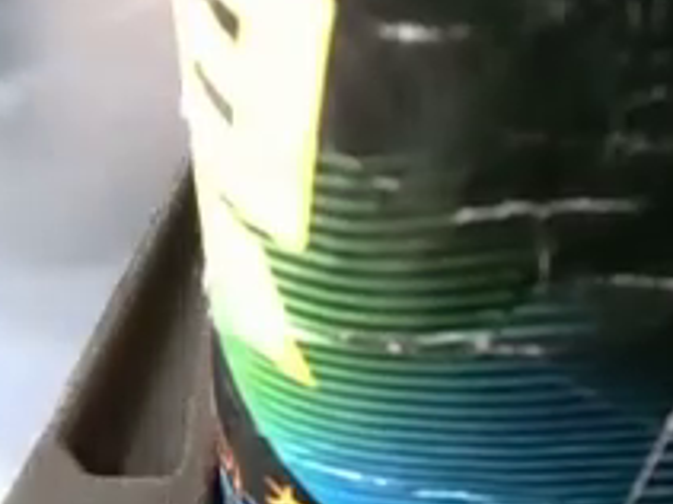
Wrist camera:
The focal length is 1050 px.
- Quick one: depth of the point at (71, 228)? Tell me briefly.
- It's 282 mm away.
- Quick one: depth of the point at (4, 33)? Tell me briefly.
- It's 334 mm away.
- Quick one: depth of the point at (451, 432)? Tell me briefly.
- It's 57 mm away.
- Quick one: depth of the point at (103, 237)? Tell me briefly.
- It's 279 mm away.
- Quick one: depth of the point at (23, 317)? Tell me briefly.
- It's 262 mm away.
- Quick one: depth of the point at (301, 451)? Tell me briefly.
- It's 62 mm away.
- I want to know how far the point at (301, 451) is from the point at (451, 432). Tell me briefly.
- Around 10 mm, point to point.
